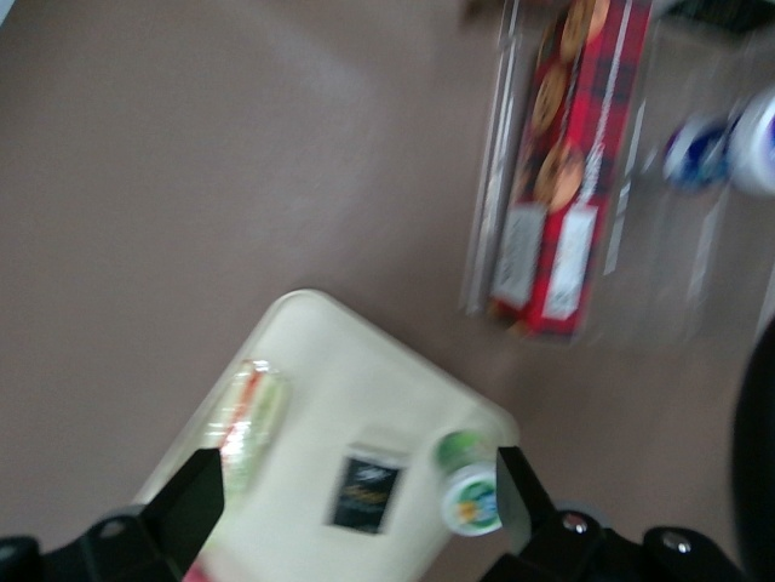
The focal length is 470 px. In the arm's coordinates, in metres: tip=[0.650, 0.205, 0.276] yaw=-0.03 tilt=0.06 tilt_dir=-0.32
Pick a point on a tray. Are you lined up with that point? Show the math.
Tray: at (327, 364)
Going straight down, the gripper lands at: (365, 305)
Offset right in the image ≈ -0.037 m
Offset up in the image ≈ -0.054 m
Image right, in the arm's axes = (cos(yaw), sin(yaw)) = (cos(-0.03), sin(-0.03)) = (1.000, -0.030)
Image up, in the arm's axes = (-sin(yaw), cos(yaw)) = (0.030, 1.000)
Move = offset right × image right + offset up × image up = -0.037 × (1.000, -0.030) + (-0.054) × (0.030, 1.000) = (-0.039, -0.053) m
New position = tip + move = (0.650, 0.205) + (-0.039, -0.053) = (0.611, 0.152) m
Length of the move = √((-0.039)² + (-0.053)²) = 0.066 m
Lined up (within 0.02 m)? 0.066 ≥ 0.02, so no
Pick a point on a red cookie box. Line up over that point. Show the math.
Red cookie box: at (563, 158)
Going straight down, the gripper lands at: (365, 305)
Offset right in the image ≈ 0.138 m
Offset up in the image ≈ 0.115 m
Image right, in the arm's axes = (cos(yaw), sin(yaw)) = (cos(-0.03), sin(-0.03)) = (1.000, -0.030)
Image up, in the arm's axes = (-sin(yaw), cos(yaw)) = (0.030, 1.000)
Move = offset right × image right + offset up × image up = 0.138 × (1.000, -0.030) + 0.115 × (0.030, 1.000) = (0.141, 0.111) m
New position = tip + move = (0.650, 0.205) + (0.141, 0.111) = (0.791, 0.316) m
Length of the move = √(0.141² + 0.111²) = 0.179 m
Already lined up (within 0.02 m)? 0.179 ≥ 0.02, so no
